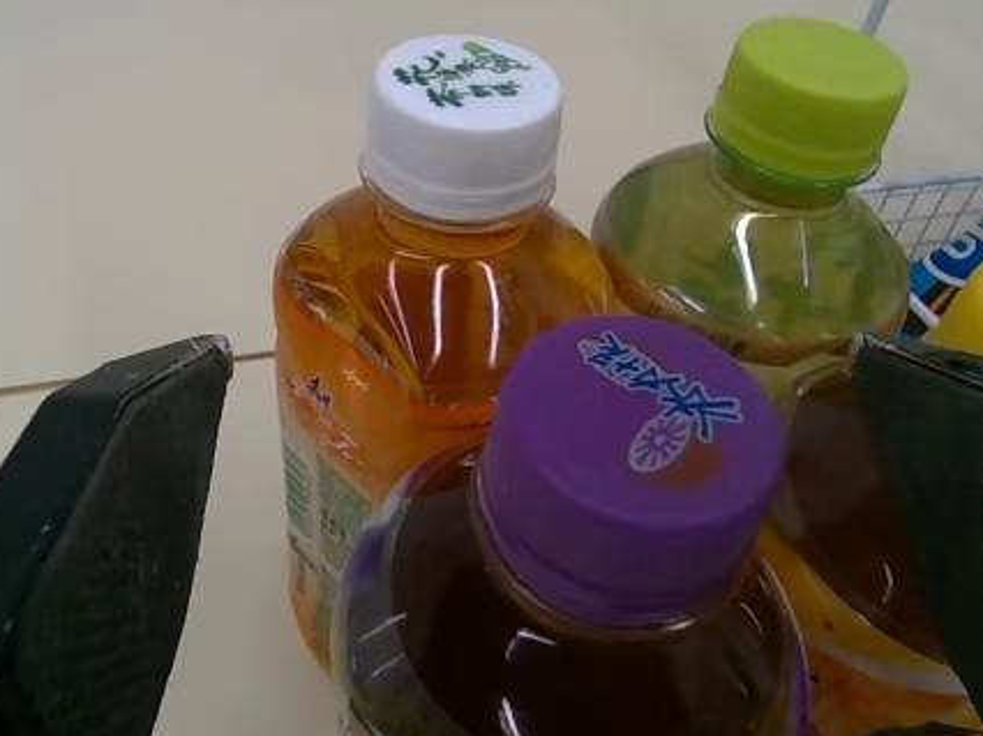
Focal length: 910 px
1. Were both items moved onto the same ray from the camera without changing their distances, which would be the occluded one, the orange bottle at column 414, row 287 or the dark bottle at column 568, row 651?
the orange bottle
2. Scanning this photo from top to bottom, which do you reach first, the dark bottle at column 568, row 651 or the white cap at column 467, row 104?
the white cap
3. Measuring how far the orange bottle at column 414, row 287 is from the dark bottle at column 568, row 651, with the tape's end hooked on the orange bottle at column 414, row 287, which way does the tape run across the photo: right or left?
right
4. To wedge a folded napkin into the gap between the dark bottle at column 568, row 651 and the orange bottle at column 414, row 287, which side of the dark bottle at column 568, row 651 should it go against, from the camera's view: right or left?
left
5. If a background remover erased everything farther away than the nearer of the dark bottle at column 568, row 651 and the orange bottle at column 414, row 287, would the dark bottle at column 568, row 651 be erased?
no
